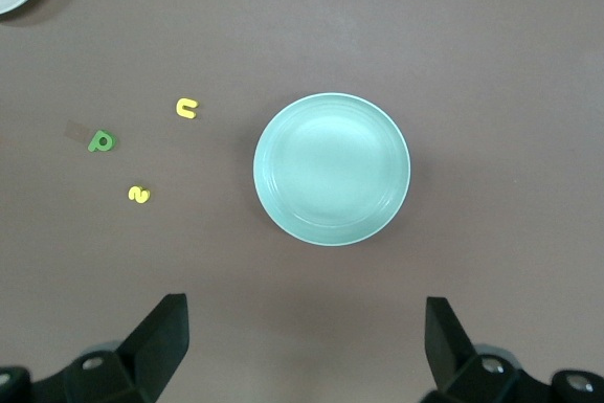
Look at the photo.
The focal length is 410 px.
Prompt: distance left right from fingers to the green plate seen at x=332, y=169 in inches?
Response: right by 0.3 inches

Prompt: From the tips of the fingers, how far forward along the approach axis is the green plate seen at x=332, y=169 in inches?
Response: around 14.7 inches

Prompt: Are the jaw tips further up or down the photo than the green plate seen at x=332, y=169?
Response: down

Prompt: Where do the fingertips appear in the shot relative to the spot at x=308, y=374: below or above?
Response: above

